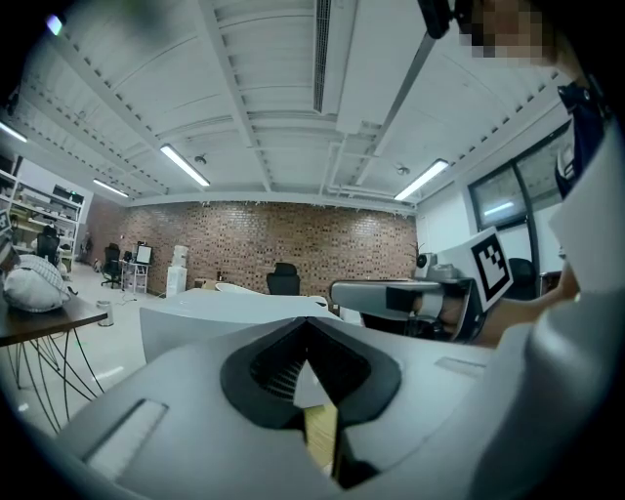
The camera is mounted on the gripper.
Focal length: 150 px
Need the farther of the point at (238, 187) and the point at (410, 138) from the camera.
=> the point at (238, 187)
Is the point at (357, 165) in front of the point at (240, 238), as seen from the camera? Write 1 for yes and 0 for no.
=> 1
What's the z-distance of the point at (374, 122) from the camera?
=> 1.18 m
